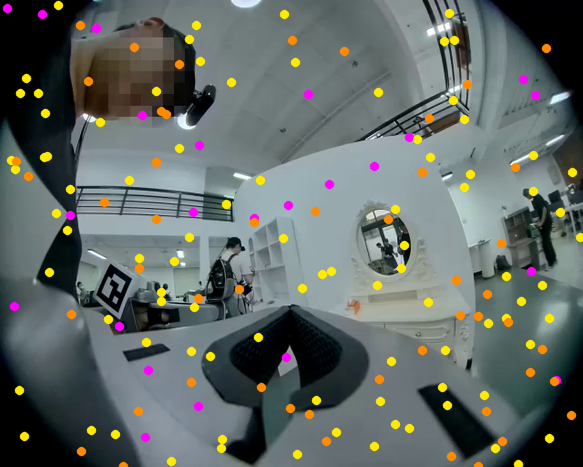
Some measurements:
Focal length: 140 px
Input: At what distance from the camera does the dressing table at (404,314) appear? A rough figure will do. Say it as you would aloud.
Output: sixty-one centimetres
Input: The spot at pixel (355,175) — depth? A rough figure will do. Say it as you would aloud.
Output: one hundred twenty-two centimetres
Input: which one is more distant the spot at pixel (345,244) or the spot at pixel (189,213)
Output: the spot at pixel (189,213)
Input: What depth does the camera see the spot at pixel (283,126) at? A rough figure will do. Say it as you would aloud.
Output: three hundred ninety-six centimetres
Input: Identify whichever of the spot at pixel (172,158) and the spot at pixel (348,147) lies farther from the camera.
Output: the spot at pixel (172,158)
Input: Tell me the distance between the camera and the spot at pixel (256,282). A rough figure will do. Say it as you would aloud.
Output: two hundred thirteen centimetres
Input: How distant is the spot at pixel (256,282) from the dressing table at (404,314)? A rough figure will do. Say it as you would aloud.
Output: one hundred ninety-eight centimetres
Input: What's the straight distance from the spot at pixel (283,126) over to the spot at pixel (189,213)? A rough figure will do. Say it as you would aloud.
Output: four hundred two centimetres
